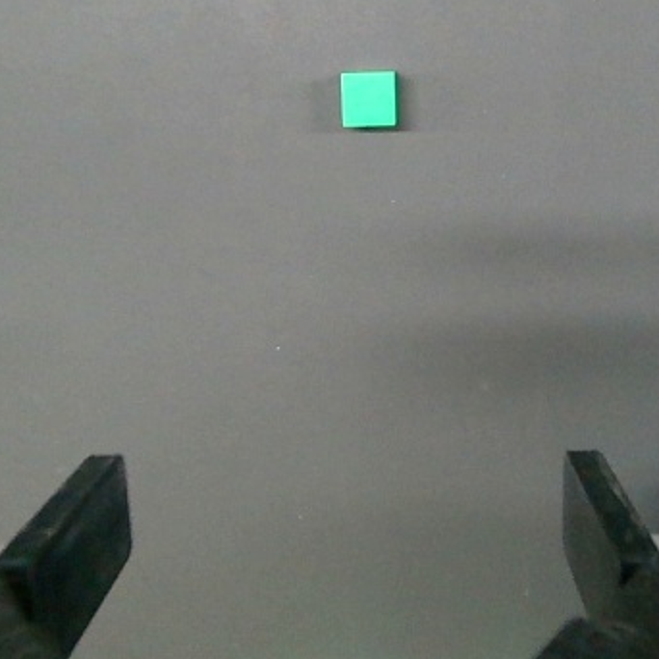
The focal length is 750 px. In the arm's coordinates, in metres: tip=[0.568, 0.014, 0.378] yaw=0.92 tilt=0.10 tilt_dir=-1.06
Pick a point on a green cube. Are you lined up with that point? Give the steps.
Green cube: pixel (372, 97)
Spot straight below the gripper: (402, 211)
Error right in the image: about -0.017 m
Error up in the image: about 0.082 m
Image right, in the arm's axes = (cos(yaw), sin(yaw)) = (cos(0.92), sin(0.92)) = (0.606, 0.796)
Image up, in the arm's axes = (-sin(yaw), cos(yaw)) = (-0.796, 0.606)
Move = error right * image right + error up * image up = -0.017 * (0.606, 0.796) + 0.082 * (-0.796, 0.606) = (-0.076, 0.036) m
New position = tip + move = (0.568, 0.014) + (-0.076, 0.036) = (0.492, 0.050) m
Length of the move = sqrt((-0.076)^2 + 0.036^2) = 0.084 m
Lined up (within 0.02 m)? 0.084 >= 0.02, so no
